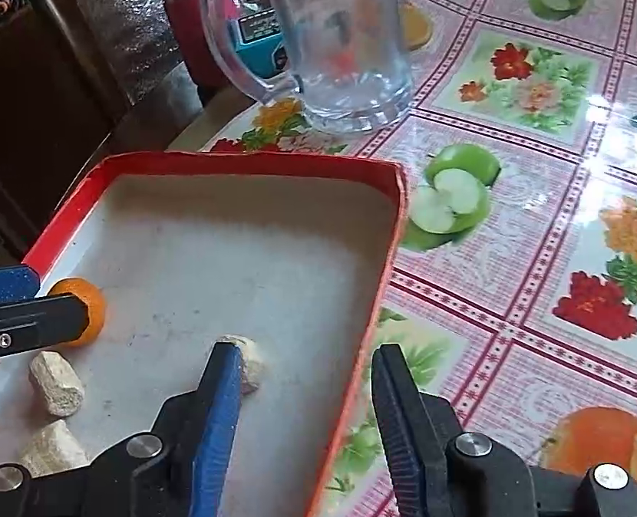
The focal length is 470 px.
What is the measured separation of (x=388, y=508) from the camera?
6.11 inches

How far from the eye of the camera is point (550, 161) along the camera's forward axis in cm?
24.5

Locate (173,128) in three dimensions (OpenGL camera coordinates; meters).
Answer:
(-0.139, 0.124, -0.426)

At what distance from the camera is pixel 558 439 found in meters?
0.15

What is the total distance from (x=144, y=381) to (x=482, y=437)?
17.2 cm

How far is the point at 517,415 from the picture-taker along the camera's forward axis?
0.17 meters

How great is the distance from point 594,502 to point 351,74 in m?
0.26

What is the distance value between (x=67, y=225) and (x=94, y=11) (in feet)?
1.52

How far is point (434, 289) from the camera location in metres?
0.21

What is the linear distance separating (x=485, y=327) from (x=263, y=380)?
0.322ft

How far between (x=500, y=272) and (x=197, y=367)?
14.6cm

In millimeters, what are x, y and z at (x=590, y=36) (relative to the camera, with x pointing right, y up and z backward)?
(211, 167, -289)

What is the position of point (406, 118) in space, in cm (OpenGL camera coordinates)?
(5.8, 9.2, -29.8)

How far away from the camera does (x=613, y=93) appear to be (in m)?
0.26

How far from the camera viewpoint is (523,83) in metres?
0.29

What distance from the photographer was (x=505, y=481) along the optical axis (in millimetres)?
70

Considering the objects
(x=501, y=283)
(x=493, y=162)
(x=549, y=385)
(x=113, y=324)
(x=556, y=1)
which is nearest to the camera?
(x=549, y=385)

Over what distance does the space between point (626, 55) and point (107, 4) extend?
2.094 feet

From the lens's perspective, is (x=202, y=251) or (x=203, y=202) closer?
(x=202, y=251)

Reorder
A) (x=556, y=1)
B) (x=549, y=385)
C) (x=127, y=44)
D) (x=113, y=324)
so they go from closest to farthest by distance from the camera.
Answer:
(x=549, y=385) < (x=113, y=324) < (x=556, y=1) < (x=127, y=44)

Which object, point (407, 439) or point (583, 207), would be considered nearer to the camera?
point (407, 439)

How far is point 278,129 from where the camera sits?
0.32m

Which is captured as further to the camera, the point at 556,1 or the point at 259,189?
the point at 556,1
